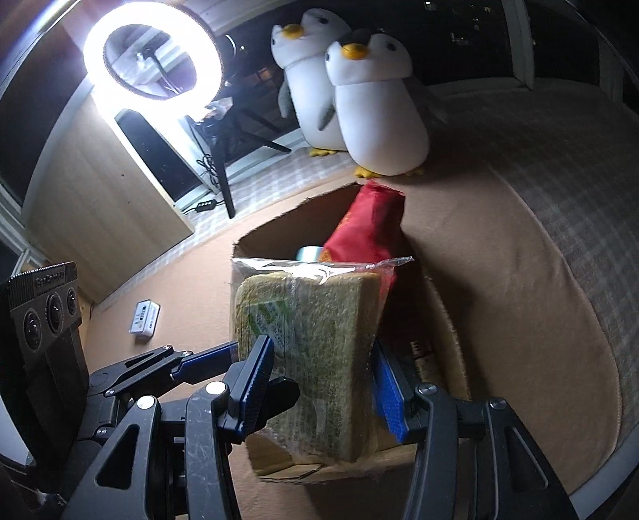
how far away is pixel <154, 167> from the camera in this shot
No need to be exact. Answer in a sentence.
The camera depth at pixel <154, 167> is 19 inches.

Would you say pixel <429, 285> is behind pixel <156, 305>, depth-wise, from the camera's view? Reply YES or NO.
NO.

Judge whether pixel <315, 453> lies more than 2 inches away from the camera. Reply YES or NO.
YES.

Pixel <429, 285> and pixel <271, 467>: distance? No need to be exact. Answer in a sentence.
The distance separating pixel <429, 285> and pixel <271, 467> is roughly 8 inches.

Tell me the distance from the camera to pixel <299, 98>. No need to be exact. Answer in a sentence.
Seen from the camera, pixel <299, 98> lies at a depth of 13 inches.

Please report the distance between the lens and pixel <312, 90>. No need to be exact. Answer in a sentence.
Along the camera's viewing axis, pixel <312, 90> is 12 inches out.

